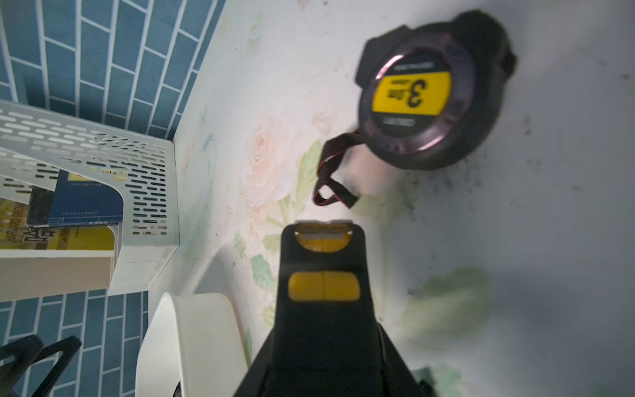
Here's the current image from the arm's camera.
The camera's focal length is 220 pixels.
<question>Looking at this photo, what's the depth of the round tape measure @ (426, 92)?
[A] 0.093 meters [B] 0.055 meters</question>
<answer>A</answer>
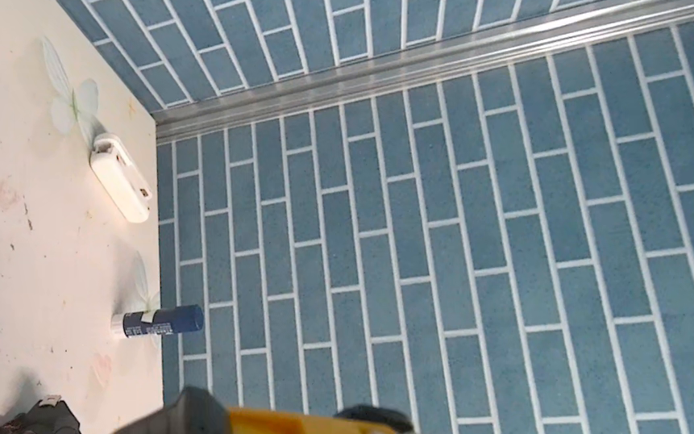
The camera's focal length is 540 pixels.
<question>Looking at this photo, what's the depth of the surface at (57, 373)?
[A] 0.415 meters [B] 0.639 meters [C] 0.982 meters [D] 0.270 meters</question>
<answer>A</answer>
